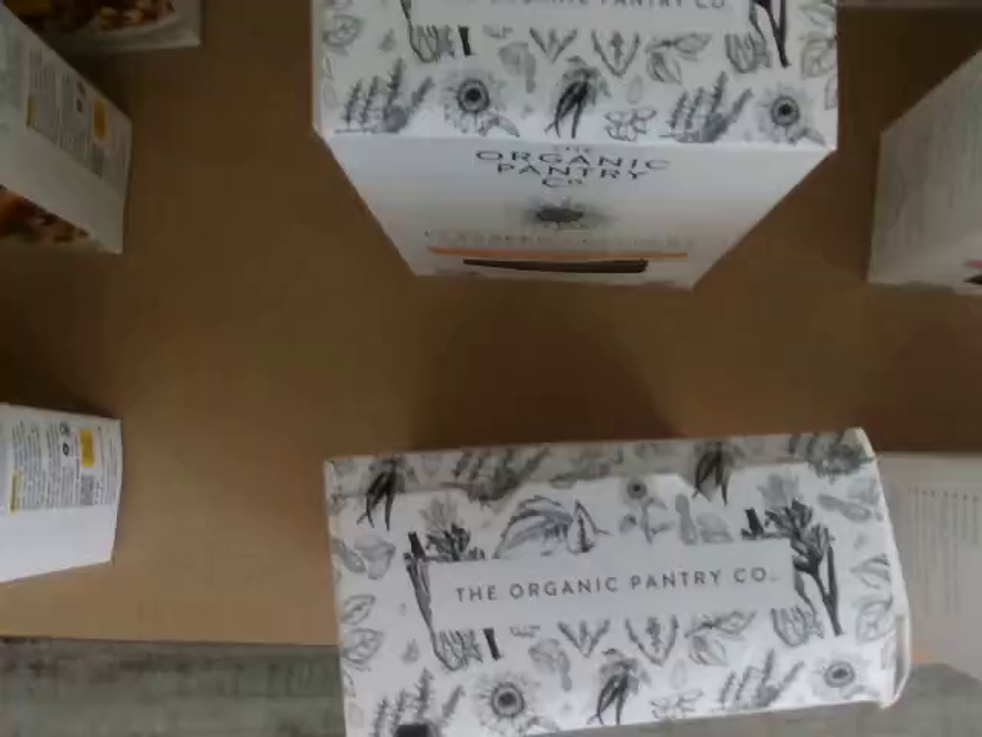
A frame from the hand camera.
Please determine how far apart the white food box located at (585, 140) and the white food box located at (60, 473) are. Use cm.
22.6 cm
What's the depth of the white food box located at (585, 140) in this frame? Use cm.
21.6 cm
